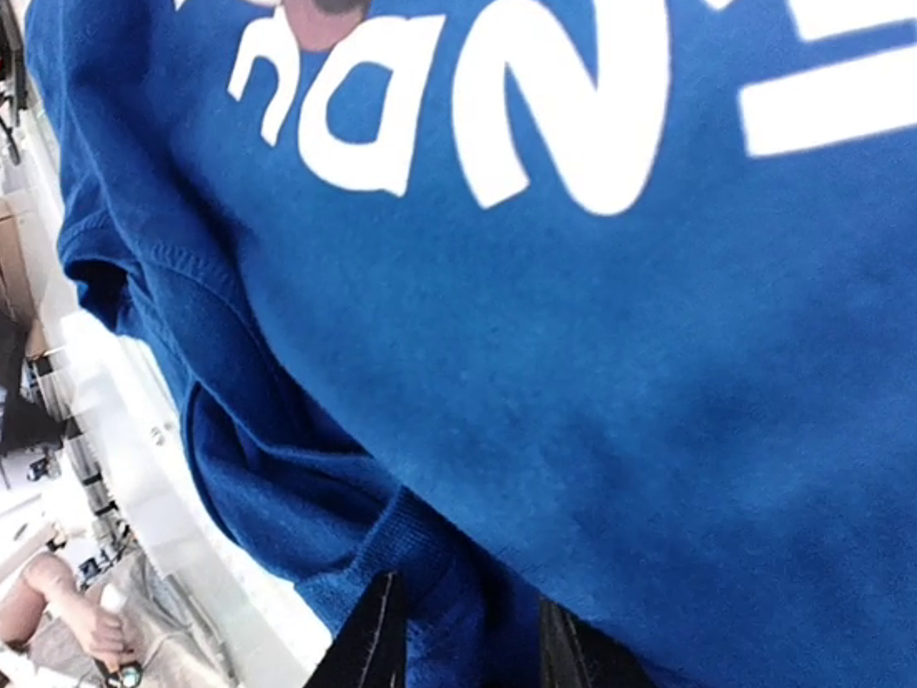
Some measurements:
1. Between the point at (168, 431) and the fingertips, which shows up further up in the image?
the point at (168, 431)
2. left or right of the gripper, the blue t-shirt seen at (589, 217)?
right
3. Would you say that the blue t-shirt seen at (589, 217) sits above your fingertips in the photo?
yes
